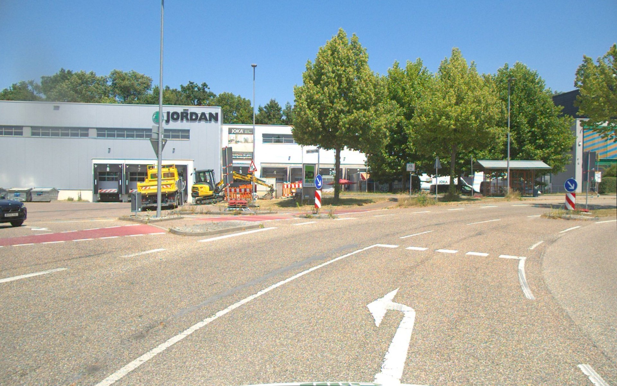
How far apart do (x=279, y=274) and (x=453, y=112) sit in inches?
1002

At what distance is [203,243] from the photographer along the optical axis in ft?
42.4

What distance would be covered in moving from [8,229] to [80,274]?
14.1m

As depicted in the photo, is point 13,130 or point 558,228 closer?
point 558,228

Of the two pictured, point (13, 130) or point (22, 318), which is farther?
point (13, 130)

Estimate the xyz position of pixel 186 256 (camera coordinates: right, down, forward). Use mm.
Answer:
(-2633, 1317, 10737)

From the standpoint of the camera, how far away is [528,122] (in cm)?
4430

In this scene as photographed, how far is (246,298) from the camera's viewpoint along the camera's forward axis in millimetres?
6981

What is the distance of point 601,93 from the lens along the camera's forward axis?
2773 cm

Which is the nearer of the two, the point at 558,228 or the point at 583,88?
the point at 558,228

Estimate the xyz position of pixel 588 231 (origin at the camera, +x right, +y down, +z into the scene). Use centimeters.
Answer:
(967, 140, 1826)

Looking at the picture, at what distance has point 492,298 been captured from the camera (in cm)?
744

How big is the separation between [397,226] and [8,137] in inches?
2300

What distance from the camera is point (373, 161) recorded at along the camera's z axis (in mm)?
46673

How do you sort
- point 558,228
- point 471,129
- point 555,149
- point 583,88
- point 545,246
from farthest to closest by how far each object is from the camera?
point 555,149, point 471,129, point 583,88, point 558,228, point 545,246

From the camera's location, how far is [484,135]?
32113mm

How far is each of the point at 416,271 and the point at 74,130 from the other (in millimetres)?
62895

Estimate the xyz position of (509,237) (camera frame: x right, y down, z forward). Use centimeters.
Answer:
(603, 141, 1595)

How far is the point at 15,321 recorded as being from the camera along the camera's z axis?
222 inches

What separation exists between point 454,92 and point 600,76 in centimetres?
801

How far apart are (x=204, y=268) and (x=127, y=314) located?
3.22m

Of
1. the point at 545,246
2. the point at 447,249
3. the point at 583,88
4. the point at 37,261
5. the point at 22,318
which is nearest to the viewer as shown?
the point at 22,318

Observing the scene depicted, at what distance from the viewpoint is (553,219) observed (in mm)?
22405
